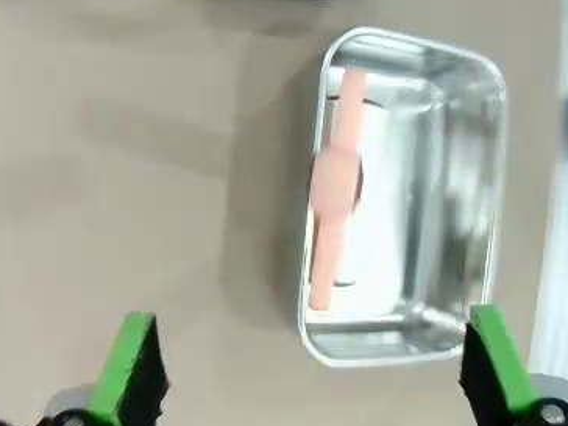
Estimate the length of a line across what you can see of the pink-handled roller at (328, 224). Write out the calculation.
Actual span ≈ 12.8 cm
Edge pixels: (317, 310), (350, 68)
Apparent span = sqrt((350 - 317)^2 + (310 - 68)^2) = 244 px
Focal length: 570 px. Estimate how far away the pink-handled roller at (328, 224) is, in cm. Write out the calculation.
Depth = focal length * actual span / apparent span = 570 * 12.8 / 244 = 29.9 cm
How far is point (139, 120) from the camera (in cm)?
30.4
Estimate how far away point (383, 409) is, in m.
0.374
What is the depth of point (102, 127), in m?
0.296
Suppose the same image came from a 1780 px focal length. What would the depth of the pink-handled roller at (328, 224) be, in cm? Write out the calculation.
Depth = focal length * actual span / apparent span = 1780 * 12.8 / 244 = 93.4 cm
